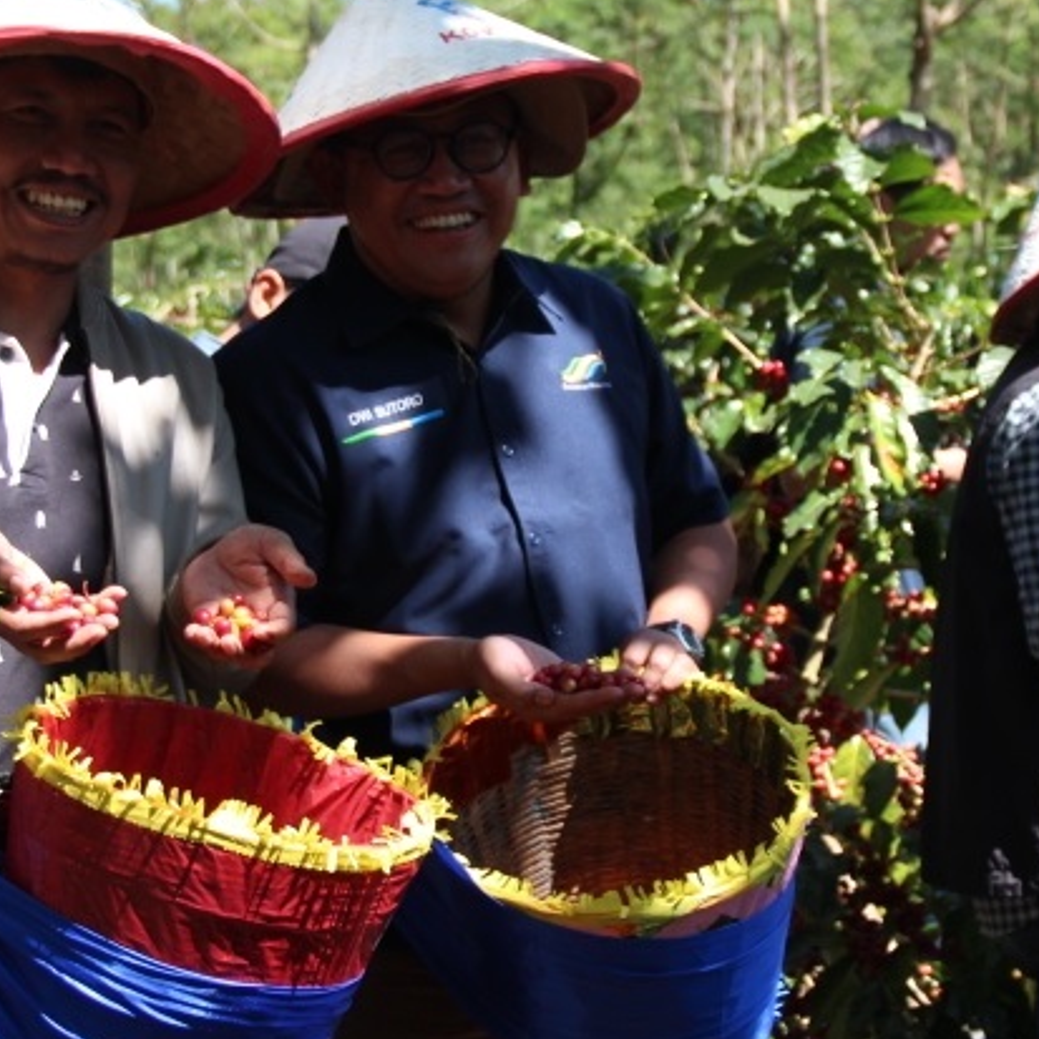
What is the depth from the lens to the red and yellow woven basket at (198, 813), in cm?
176.5
